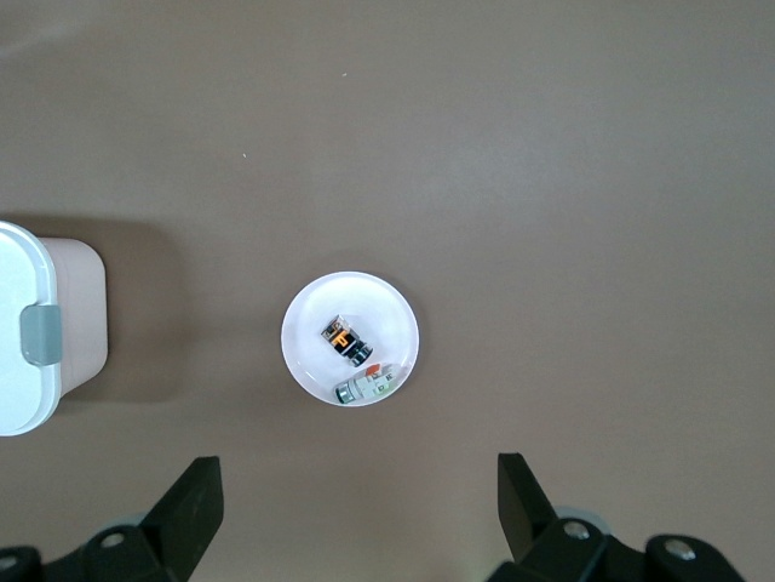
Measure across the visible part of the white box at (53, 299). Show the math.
Real size ≈ 20.1 cm
Edges: (53, 239), (53, 410)
Size in the image = 410 - 239 = 171 px
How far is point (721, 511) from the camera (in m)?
0.66
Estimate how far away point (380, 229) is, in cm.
62.6
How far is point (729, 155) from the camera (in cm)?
59.7
